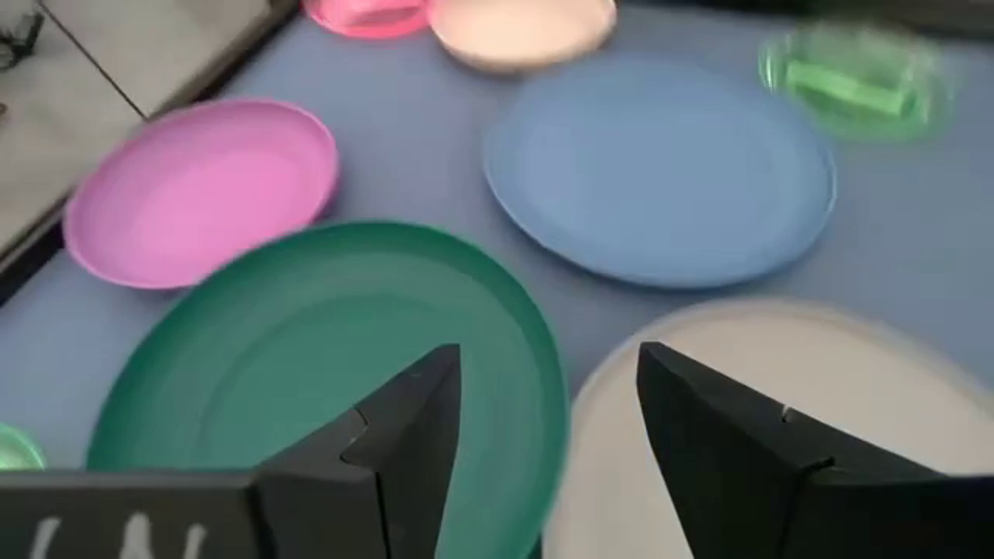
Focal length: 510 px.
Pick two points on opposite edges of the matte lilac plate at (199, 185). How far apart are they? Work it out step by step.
Physical span ≈ 19.9 cm
Opposite edges: (72, 255), (323, 124)
Span in the image = √((323 − 72)² + (255 − 124)²) = 283 px
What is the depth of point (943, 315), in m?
0.317
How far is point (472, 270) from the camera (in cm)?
32.6
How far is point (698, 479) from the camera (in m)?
0.079
